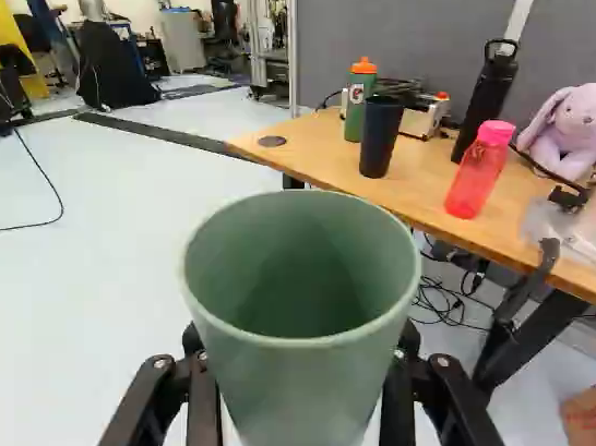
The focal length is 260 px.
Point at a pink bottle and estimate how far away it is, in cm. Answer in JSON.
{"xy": [479, 170], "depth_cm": 44.3}
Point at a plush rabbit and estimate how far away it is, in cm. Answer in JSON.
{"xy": [577, 133], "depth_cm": 55.8}
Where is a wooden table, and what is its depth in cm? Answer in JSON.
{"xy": [322, 149], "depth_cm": 76.2}
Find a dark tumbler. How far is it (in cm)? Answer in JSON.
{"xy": [380, 140], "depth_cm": 55.8}
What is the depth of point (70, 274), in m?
1.270
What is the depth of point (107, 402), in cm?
84.1
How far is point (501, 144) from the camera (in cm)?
41.2
